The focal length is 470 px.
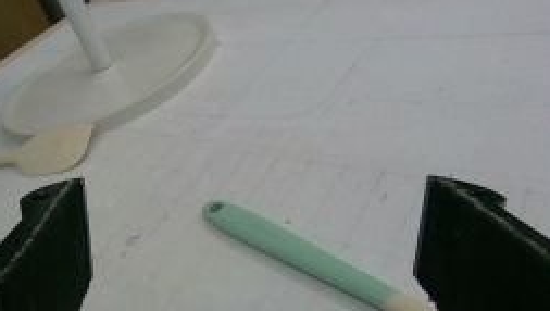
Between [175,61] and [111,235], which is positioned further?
[175,61]

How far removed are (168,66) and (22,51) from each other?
338 millimetres

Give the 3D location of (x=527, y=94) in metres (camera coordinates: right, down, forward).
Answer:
(0.123, -0.029, 0.257)

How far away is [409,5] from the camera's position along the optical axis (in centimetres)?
37.5

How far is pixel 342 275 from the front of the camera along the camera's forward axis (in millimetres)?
186

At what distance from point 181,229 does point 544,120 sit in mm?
179

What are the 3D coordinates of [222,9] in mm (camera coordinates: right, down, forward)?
(-55, -148, 490)

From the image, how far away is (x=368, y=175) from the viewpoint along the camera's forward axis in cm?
23.7

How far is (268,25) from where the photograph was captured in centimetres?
42.1

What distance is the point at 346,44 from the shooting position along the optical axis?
0.353 metres

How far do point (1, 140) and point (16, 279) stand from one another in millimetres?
385

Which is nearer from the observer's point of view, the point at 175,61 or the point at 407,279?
the point at 407,279

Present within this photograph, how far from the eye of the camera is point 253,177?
0.845 ft

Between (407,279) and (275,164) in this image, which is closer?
(407,279)

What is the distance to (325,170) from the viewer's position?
0.247 meters

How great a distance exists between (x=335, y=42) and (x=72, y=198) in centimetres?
29.5

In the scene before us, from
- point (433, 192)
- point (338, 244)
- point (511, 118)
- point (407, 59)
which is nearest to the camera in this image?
point (433, 192)

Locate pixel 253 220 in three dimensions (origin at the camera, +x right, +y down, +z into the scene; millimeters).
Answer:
(-11, 31, 220)

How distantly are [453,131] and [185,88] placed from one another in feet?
0.662

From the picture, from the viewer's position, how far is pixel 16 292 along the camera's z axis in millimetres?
65

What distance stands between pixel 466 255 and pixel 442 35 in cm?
26.2

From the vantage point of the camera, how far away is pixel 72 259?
0.088m

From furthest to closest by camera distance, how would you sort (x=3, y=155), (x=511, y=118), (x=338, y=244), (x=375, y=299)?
(x=3, y=155), (x=511, y=118), (x=338, y=244), (x=375, y=299)
